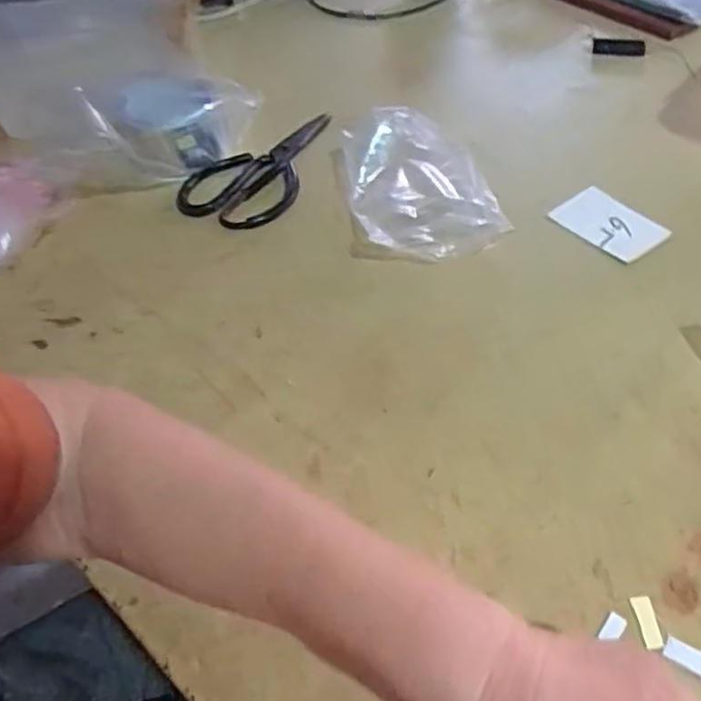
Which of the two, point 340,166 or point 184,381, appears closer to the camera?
point 184,381

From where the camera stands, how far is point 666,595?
0.348 metres

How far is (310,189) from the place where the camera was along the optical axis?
25.66 inches

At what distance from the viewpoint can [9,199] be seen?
0.609 m

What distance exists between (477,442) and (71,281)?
0.350 m

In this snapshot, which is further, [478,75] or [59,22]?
[478,75]

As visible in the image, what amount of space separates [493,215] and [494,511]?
0.852ft

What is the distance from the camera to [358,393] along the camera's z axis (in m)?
0.465

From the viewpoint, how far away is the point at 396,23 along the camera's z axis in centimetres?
88.5

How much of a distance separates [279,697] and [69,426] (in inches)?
6.66

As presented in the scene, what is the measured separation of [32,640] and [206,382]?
0.275m

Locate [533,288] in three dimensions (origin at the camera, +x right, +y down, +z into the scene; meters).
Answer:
(0.146, -0.049, 0.526)

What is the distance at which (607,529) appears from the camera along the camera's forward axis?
0.380 meters

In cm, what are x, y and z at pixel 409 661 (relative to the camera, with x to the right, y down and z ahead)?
(2.4, 12.7, 26.6)

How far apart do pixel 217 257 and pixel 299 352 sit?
0.143 meters

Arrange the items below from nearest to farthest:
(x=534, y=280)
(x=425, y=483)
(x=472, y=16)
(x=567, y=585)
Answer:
(x=567, y=585), (x=425, y=483), (x=534, y=280), (x=472, y=16)

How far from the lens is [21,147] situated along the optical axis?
0.712 metres

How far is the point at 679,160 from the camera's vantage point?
0.615 meters

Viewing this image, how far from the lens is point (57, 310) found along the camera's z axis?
55.7 cm

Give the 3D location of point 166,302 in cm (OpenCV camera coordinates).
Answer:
(-13.7, -3.4, 55.3)

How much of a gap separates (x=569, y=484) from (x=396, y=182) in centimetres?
31.5

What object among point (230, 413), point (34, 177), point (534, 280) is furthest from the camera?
point (34, 177)
